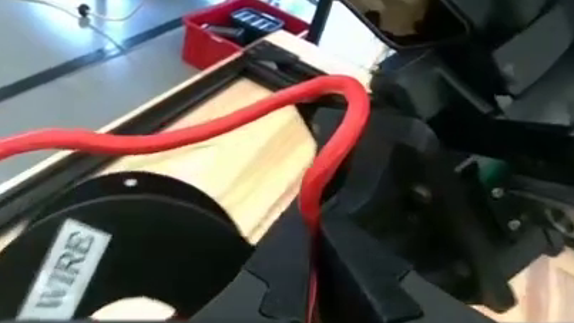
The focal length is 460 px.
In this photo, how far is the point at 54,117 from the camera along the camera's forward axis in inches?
63.85

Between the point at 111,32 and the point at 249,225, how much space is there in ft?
6.759

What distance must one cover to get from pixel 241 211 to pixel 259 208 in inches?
0.75

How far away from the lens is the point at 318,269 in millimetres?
91

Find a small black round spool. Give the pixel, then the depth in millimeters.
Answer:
(86, 279), 89 millimeters

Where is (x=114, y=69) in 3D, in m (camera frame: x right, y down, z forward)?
(-0.747, -0.401, 1.949)

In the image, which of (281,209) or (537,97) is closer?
(537,97)

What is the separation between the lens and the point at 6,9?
81.98 inches

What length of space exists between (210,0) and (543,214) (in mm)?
2870

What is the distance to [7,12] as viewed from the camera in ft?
6.774

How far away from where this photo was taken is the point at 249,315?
60mm

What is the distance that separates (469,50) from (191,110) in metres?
0.415

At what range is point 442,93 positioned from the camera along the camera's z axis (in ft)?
0.433

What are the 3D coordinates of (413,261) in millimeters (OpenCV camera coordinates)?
(35, 28, 132)

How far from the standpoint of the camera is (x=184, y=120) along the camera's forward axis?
0.493 m

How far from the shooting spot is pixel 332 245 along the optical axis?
84 mm

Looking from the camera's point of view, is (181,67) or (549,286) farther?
(181,67)

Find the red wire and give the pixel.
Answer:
(312,194)

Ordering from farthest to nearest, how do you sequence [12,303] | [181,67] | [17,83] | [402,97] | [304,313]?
1. [181,67]
2. [17,83]
3. [402,97]
4. [12,303]
5. [304,313]
